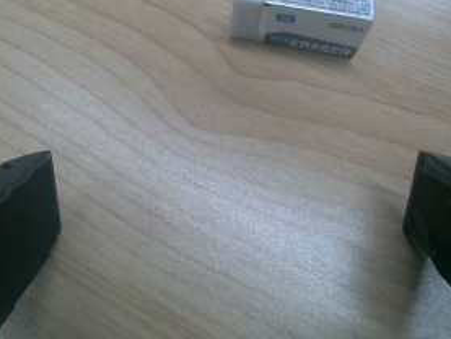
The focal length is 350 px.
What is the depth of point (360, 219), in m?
0.10
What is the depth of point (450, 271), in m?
0.07
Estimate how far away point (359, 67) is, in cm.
12.0
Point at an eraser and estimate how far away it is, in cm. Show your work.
Location: (303, 18)
Opposite edges: (234, 6), (368, 29)
Apparent span = √((368 − 234)² + (29 − 6)²) = 136 px
Physical span ≈ 4.2 cm
Distance = focal length × physical span ÷ apparent span = 350 × 4.2 ÷ 136 = 10.8 cm
